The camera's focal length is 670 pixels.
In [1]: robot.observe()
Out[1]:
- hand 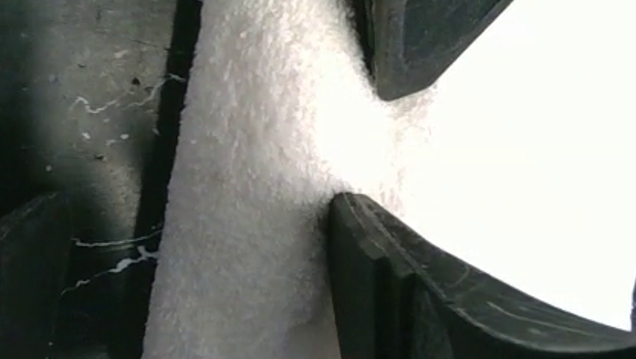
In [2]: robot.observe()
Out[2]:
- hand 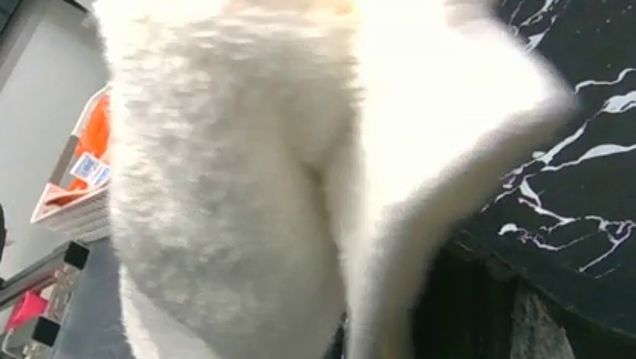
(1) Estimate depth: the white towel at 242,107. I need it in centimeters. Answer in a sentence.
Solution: Its depth is about 8.2 centimetres.
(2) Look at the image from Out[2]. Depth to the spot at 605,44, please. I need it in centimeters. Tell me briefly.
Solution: Roughly 38.0 centimetres from the viewpoint.
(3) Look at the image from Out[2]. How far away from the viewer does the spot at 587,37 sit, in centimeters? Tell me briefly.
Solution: Approximately 39.3 centimetres.
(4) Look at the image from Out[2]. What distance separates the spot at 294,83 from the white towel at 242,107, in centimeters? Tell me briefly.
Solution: Around 0.7 centimetres, point to point.
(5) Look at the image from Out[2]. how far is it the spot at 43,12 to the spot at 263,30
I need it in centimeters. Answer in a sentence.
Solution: They're about 279.3 centimetres apart.
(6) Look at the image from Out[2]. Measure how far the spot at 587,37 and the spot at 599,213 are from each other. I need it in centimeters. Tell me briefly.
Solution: Looks like 11.6 centimetres.
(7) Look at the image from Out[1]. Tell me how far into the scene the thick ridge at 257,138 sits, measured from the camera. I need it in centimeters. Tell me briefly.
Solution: Roughly 13.8 centimetres.
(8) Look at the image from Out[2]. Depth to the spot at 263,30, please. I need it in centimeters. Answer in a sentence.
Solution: That's 7.6 centimetres.
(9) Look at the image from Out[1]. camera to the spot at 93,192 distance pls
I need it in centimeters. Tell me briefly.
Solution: 15.4 centimetres.
